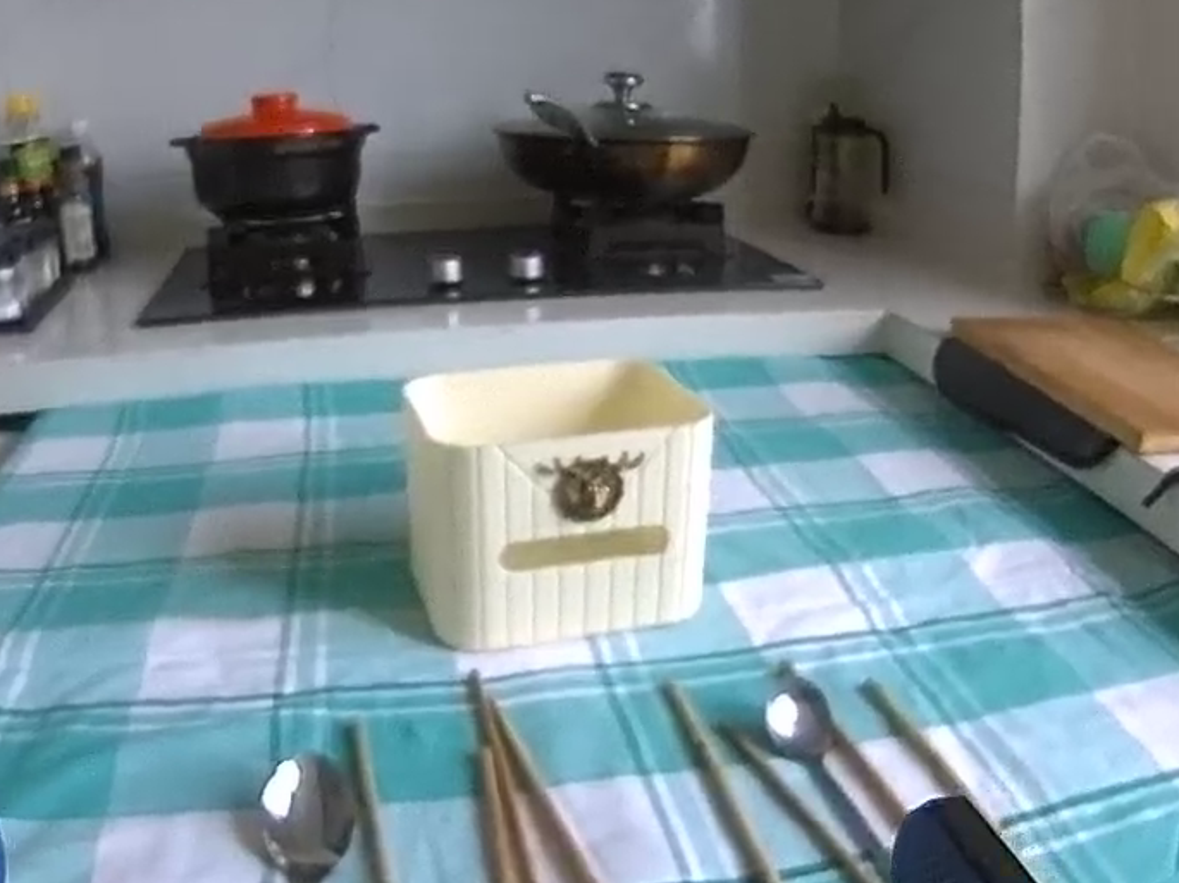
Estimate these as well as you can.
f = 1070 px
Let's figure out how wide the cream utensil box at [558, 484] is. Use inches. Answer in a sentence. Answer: The physical width of the cream utensil box at [558, 484] comes out to 6.6 inches.
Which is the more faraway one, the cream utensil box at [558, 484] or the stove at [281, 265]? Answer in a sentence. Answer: In terms of distance to the camera, between the cream utensil box at [558, 484] and the stove at [281, 265] the larger belongs to the stove.
